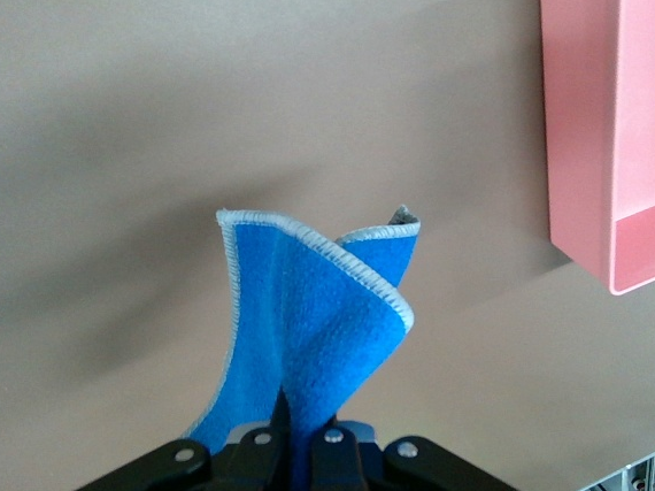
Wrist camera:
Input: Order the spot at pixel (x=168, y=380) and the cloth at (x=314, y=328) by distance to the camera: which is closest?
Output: The cloth at (x=314, y=328)
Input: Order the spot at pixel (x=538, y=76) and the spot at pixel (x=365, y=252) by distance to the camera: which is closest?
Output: The spot at pixel (x=365, y=252)
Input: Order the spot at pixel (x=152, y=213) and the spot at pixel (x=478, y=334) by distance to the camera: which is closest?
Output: The spot at pixel (x=152, y=213)
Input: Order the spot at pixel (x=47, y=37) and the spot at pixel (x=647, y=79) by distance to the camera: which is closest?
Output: The spot at pixel (x=47, y=37)
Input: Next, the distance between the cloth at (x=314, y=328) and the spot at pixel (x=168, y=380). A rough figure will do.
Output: Approximately 15 in
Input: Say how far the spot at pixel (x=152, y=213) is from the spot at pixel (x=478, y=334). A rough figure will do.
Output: Approximately 16 in
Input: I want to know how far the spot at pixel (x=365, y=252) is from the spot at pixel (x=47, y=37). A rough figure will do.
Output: Approximately 12 in
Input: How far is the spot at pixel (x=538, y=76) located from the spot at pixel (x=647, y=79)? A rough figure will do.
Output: Approximately 5 in
